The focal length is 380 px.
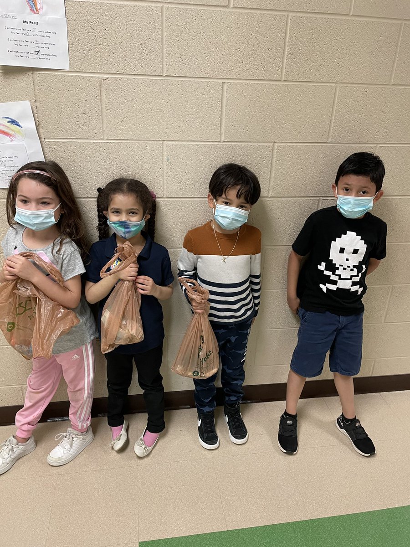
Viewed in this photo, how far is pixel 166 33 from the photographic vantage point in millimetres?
1433

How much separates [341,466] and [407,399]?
0.71 meters

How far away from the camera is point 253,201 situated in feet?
5.13

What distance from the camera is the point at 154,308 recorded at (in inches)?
66.1

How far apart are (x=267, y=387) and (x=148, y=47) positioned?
1779mm

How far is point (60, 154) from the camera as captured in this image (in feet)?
5.10

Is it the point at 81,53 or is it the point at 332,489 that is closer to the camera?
the point at 81,53

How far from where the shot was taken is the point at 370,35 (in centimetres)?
154

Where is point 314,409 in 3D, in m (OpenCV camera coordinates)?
(0.62, 0.78, 2.15)

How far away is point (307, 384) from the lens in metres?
2.21

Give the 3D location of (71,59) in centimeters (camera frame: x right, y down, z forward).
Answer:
(-51, -81, 143)

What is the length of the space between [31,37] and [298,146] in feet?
3.73

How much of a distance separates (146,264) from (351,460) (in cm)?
139

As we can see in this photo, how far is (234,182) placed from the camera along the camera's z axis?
1509 millimetres

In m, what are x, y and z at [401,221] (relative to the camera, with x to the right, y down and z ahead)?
(0.98, -0.26, 1.88)

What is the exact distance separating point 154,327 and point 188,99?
3.21 ft

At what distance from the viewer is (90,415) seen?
184cm

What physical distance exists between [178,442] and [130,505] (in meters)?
0.39

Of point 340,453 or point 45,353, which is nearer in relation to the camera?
point 45,353

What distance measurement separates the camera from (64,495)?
1631mm
